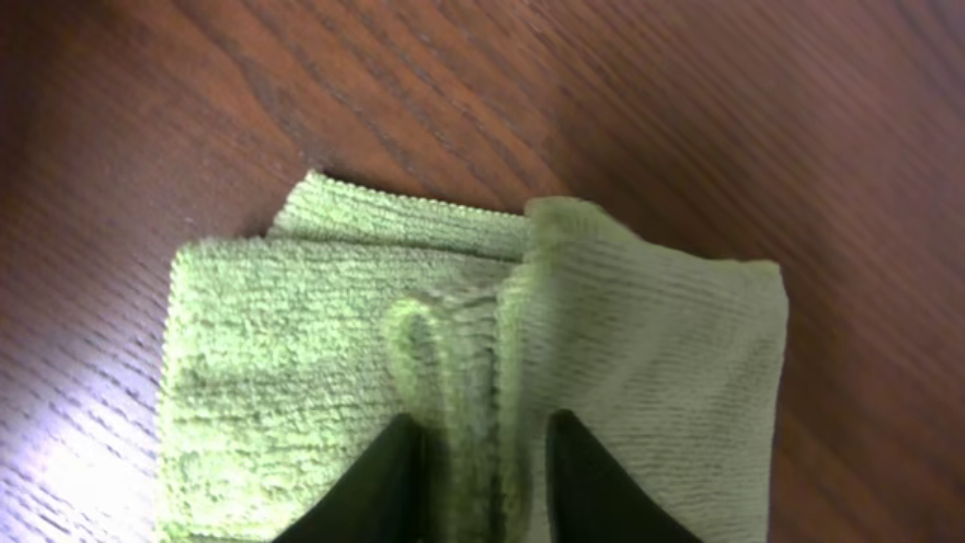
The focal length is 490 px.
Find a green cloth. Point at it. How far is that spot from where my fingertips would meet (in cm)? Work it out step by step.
Where the fingertips would meet: at (477, 449), depth ≈ 9.5 cm
Green cloth: at (454, 314), depth ≈ 11.2 cm
Ahead = object depth − fingertip depth = 11.2 − 9.5 = 1.7 cm
Right of the fingertips ≈ -0.5 cm
Down from the fingertips ≈ -2.4 cm
Distance = √(ahead² + right² + down²) = √(1.7² + (-0.5)² + (-2.4)²) = 3.0 cm
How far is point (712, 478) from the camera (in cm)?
15.9
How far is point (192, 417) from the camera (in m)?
0.121
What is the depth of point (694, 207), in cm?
17.7
